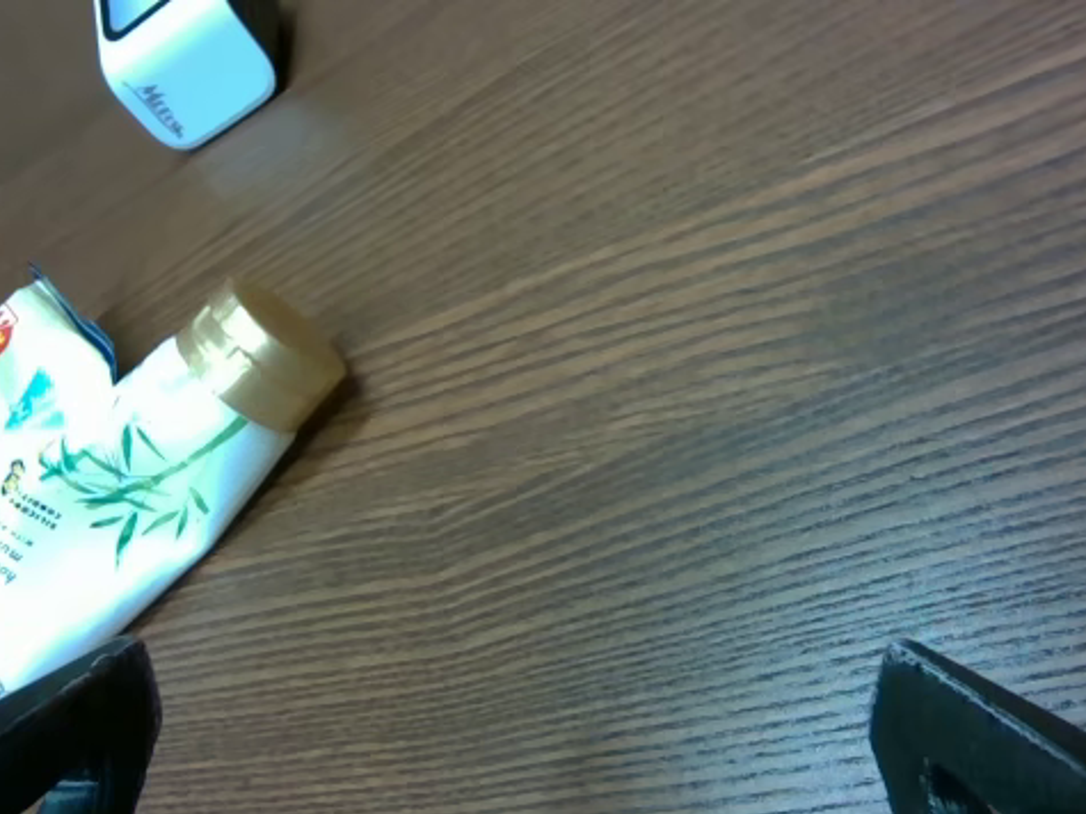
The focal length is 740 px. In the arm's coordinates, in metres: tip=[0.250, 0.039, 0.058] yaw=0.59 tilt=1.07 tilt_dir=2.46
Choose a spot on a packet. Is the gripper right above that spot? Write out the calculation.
Packet: pixel (1, 389)
Spot straight below the gripper: (681, 752)
Gap right in the image ≈ -0.276 m
Gap up in the image ≈ 0.155 m
Image right, in the arm's axes = (cos(yaw), sin(yaw)) = (cos(0.59), sin(0.59)) = (0.831, 0.556)
Image up, in the arm's axes = (-sin(yaw), cos(yaw)) = (-0.556, 0.831)
Move = gap right × image right + gap up × image up = -0.276 × (0.831, 0.556) + 0.155 × (-0.556, 0.831) = (-0.316, -0.025) m
Goal = tip + move = (0.250, 0.039) + (-0.316, -0.025) = (-0.066, 0.014) m
Length of the move = √((-0.316)² + (-0.025)²) = 0.317 m
Lined up (within 0.02 m)? 0.317 ≥ 0.02, so no
